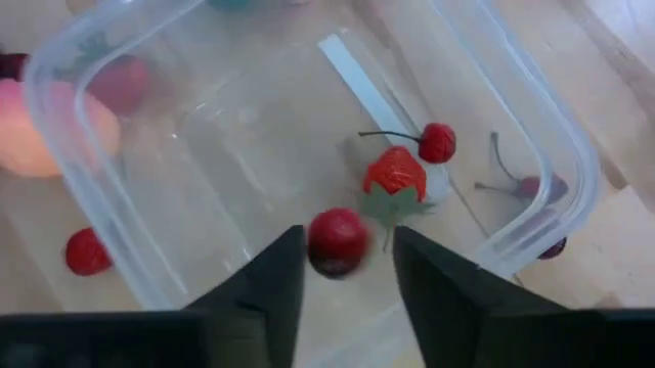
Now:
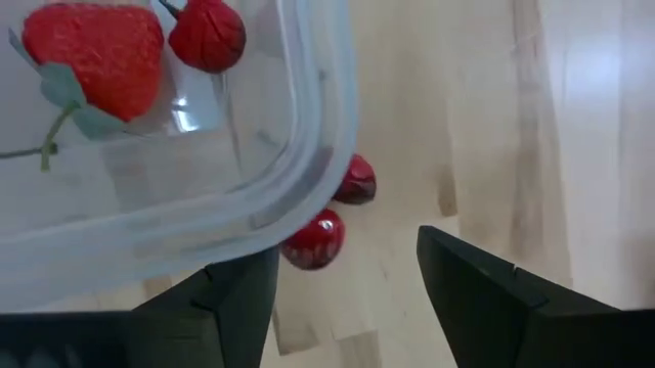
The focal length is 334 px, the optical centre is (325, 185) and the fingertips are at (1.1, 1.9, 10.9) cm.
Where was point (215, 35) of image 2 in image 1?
[448, 141]
